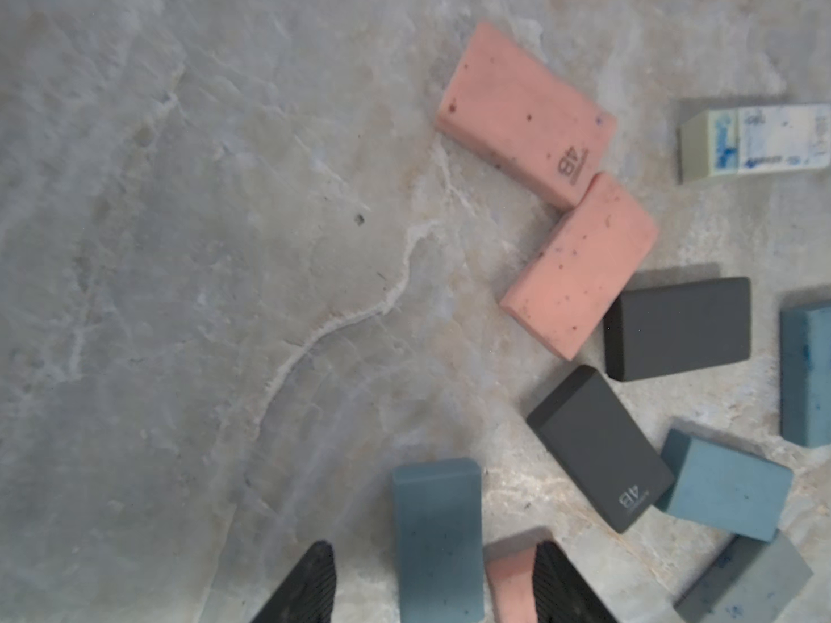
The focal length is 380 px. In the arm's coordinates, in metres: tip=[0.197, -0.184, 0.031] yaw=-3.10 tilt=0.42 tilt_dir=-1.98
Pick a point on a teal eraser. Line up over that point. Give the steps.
Teal eraser: pixel (439, 583)
Spot straight below the gripper: (429, 530)
Gap right in the picture ~ 0.002 m
Gap up in the picture ~ -0.016 m
Picture right, in the arm's axes = (cos(yaw), sin(yaw)) = (cos(-3.10), sin(-3.10)) = (-0.999, -0.042)
Picture up, in the arm's axes = (-sin(yaw), cos(yaw)) = (0.042, -0.999)
Move = gap right * picture right + gap up * picture up = 0.002 * (-0.999, -0.042) + (-0.016) * (0.042, -0.999) = (-0.003, 0.016) m
Goal = tip + move = (0.197, -0.184) + (-0.003, 0.016) = (0.194, -0.168) m
Distance to move = sqrt((-0.003)**2 + 0.016**2) = 0.016 m
Lined up to begin with (within 0.02 m)? 0.016 < 0.02, so yes
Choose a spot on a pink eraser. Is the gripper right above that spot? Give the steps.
Pink eraser: pixel (510, 599)
Spot straight below the gripper: (429, 530)
Gap right in the picture ~ 0.024 m
Gap up in the picture ~ -0.024 m
Picture right, in the arm's axes = (cos(yaw), sin(yaw)) = (cos(-3.10), sin(-3.10)) = (-0.999, -0.042)
Picture up, in the arm's axes = (-sin(yaw), cos(yaw)) = (0.042, -0.999)
Move = gap right * picture right + gap up * picture up = 0.024 * (-0.999, -0.042) + (-0.024) * (0.042, -0.999) = (-0.025, 0.023) m
Goal = tip + move = (0.197, -0.184) + (-0.025, 0.023) = (0.172, -0.161) m
Distance to move = sqrt((-0.025)**2 + 0.023**2) = 0.034 m
Lined up (within 0.02 m)? 0.034 >= 0.02, so no
